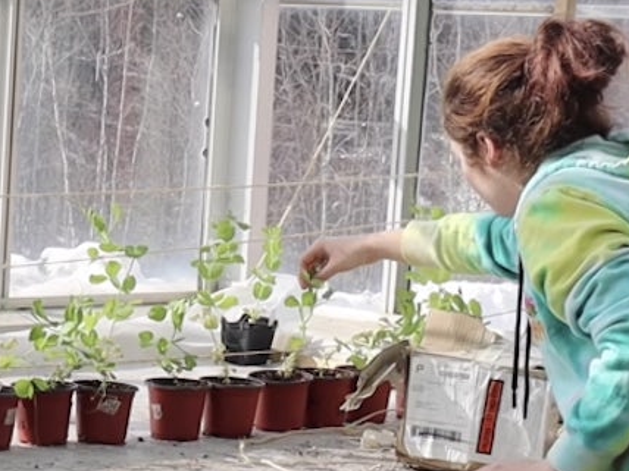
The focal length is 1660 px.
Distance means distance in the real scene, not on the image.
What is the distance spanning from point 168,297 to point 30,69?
108 centimetres

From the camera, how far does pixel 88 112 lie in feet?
20.6

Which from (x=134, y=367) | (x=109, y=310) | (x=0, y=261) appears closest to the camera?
(x=109, y=310)

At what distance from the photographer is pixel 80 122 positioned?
6.27 meters

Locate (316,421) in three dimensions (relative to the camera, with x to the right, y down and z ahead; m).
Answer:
(0.01, 0.50, 4.48)

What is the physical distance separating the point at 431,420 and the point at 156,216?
115 inches

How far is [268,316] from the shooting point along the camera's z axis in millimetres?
5517

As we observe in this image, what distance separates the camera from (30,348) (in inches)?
195

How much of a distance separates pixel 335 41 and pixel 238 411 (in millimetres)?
2463

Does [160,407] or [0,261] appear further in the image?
[0,261]

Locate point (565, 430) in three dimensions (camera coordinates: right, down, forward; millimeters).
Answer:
(268, 209, 1772)

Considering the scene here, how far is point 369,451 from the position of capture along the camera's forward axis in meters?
4.24

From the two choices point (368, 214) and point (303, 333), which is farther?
point (368, 214)

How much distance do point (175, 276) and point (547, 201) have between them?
16.4ft

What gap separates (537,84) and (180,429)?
98.9 inches

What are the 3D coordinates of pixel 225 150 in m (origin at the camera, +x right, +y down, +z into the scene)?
(-0.36, -0.35, 6.75)

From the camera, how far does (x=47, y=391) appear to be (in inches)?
157

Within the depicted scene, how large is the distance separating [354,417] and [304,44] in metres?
2.29

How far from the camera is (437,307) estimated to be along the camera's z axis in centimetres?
432

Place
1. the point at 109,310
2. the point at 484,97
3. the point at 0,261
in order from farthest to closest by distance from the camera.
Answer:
the point at 0,261, the point at 109,310, the point at 484,97

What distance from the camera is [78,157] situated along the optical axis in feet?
20.6

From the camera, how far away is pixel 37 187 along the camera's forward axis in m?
6.17

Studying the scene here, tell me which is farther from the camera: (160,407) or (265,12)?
(265,12)
